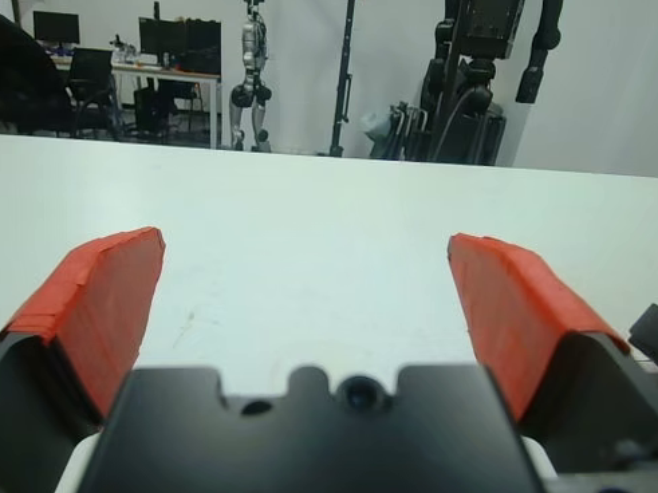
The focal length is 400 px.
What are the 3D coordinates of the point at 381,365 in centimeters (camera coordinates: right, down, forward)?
(2.7, 6.0, 20.3)

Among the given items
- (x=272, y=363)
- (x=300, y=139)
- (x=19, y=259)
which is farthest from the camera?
(x=300, y=139)

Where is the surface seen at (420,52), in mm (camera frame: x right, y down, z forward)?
(608, -1295, 2856)

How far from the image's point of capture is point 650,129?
2.340 meters

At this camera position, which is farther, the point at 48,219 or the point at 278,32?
the point at 278,32

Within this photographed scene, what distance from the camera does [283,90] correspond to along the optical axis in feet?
9.735

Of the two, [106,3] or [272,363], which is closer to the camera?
[272,363]

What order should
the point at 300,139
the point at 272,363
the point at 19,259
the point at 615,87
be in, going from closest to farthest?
the point at 272,363 < the point at 19,259 < the point at 615,87 < the point at 300,139

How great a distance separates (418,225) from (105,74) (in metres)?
2.853

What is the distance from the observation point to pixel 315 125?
302.5 cm

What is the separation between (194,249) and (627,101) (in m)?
2.745

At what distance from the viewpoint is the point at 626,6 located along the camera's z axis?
7.097 feet

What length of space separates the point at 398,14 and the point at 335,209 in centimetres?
278.8

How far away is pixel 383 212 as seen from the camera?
0.448m

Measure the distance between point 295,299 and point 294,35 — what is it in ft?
9.776

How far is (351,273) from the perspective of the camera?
298 millimetres

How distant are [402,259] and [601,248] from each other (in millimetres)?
211

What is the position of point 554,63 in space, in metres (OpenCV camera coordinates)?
(1.195, -0.968, 2.282)

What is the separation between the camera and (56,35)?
10.650ft

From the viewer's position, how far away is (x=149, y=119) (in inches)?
125.57

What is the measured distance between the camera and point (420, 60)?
287.6 cm

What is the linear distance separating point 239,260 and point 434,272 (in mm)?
151

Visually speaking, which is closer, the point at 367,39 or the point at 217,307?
the point at 217,307
